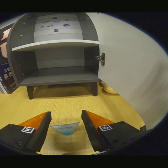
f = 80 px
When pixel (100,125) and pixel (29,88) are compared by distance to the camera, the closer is pixel (100,125).
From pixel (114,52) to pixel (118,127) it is 0.20 meters.
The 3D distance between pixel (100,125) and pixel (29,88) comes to 0.30 meters.
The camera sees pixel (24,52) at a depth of 0.26 meters.
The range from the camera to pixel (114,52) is 0.19 meters.
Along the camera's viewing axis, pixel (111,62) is 0.22 meters out.
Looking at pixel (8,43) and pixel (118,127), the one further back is pixel (8,43).
